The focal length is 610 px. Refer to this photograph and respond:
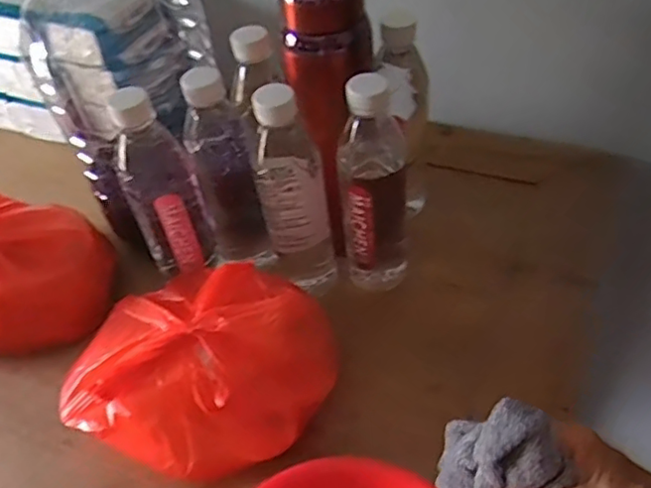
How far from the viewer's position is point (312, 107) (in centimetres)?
52.3

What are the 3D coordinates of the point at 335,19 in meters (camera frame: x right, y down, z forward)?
(0.008, -0.174, 0.471)

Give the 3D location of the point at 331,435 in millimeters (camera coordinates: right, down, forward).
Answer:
(6, 164, 520)

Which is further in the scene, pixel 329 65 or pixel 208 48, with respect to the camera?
pixel 208 48

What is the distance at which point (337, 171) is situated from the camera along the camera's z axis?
512 mm

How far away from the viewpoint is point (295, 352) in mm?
489

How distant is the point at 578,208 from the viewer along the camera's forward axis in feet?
2.853

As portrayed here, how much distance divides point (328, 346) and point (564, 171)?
0.463 meters

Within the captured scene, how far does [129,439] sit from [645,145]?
723 millimetres

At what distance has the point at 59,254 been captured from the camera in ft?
1.862

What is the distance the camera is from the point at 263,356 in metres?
0.485

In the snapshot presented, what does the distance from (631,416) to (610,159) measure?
25.77 inches

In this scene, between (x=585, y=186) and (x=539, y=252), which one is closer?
(x=585, y=186)

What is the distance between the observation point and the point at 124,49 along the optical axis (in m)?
0.789

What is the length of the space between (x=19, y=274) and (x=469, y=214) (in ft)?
1.662

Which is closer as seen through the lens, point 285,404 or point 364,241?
point 285,404

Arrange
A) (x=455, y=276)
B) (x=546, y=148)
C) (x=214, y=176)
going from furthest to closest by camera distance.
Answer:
(x=546, y=148), (x=455, y=276), (x=214, y=176)

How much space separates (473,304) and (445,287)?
0.106ft

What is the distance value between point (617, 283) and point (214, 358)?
75.6 cm

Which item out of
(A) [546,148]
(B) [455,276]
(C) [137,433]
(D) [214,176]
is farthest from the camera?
(A) [546,148]

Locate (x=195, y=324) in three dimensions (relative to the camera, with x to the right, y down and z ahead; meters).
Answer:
(-0.104, 0.064, 0.486)

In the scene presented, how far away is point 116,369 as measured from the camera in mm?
470

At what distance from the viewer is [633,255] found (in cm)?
91.6
